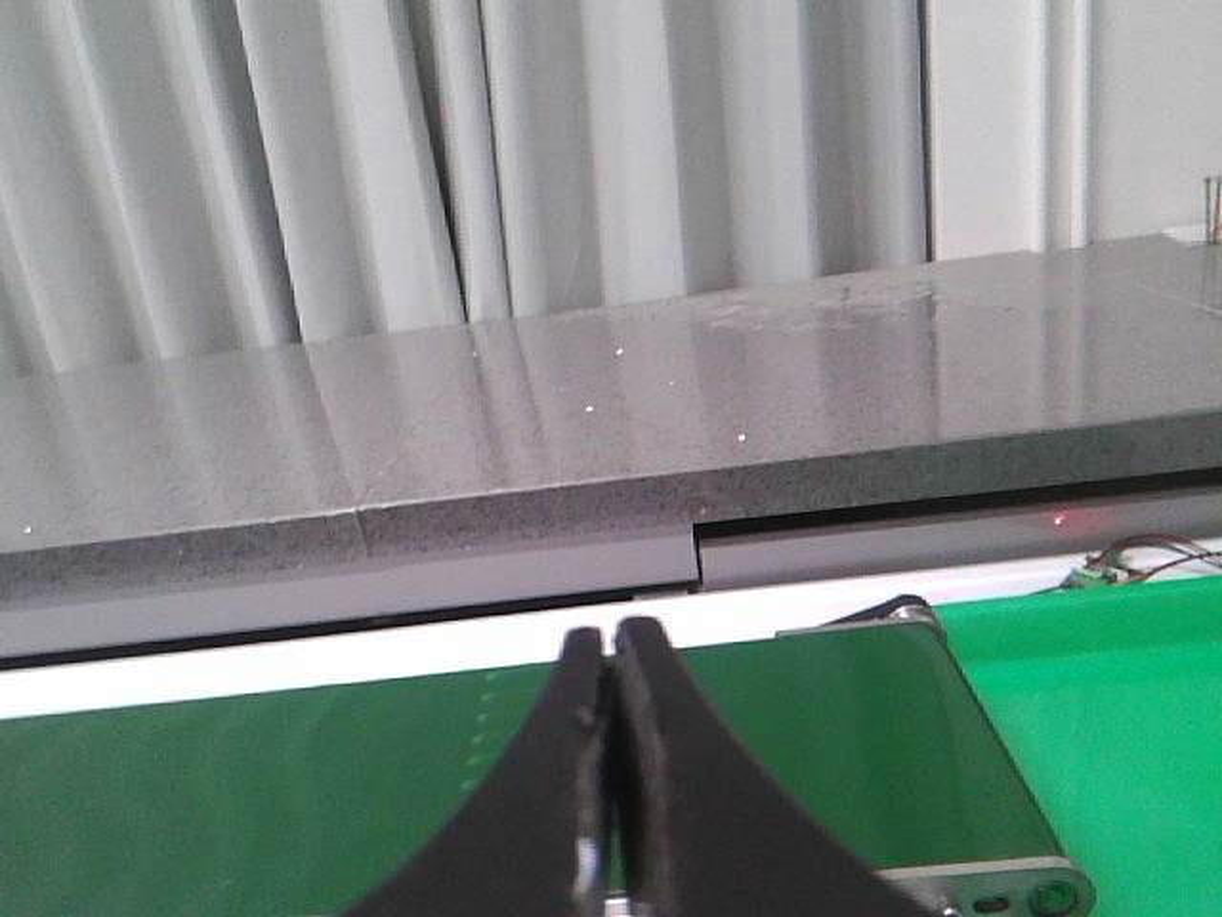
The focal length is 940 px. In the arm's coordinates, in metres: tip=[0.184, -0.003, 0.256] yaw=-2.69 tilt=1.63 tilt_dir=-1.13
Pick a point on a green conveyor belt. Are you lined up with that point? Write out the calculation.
Green conveyor belt: pixel (264, 803)
Spot straight below the gripper: below the picture
Gap right in the picture ≈ -0.169 m
Gap up in the picture ≈ 0.227 m
Picture right, in the arm's axes = (cos(yaw), sin(yaw)) = (cos(-2.69), sin(-2.69)) = (-0.900, -0.436)
Picture up, in the arm's axes = (-sin(yaw), cos(yaw)) = (0.436, -0.900)
Move = gap right * picture right + gap up * picture up = -0.169 * (-0.900, -0.436) + 0.227 * (0.436, -0.900) = (0.251, -0.131) m
Target = tip + move = (0.184, -0.003) + (0.251, -0.131) = (0.435, -0.134) m
Distance to move = sqrt(0.251^2 + (-0.131)^2) = 0.283 m
Lined up (within 0.02 m)? 0.283 >= 0.02, so no
